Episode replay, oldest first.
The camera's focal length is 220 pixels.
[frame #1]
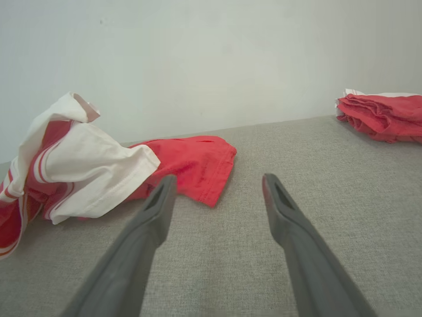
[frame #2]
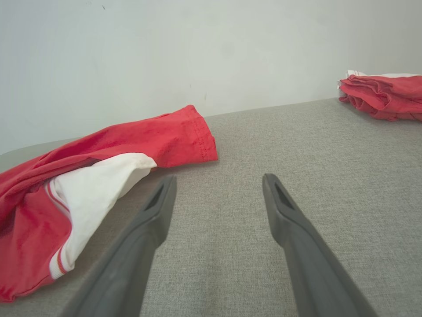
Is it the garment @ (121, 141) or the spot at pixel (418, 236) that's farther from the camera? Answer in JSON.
{"answer": "garment @ (121, 141)"}
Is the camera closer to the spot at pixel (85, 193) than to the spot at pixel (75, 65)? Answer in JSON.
{"answer": true}
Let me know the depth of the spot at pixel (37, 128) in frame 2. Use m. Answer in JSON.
{"answer_m": 0.726}
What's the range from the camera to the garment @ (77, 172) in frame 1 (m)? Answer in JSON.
{"answer_m": 0.230}
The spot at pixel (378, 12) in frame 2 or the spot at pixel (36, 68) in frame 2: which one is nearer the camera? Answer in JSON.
{"answer": "spot at pixel (378, 12) in frame 2"}
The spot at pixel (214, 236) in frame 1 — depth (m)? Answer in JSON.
{"answer_m": 0.198}
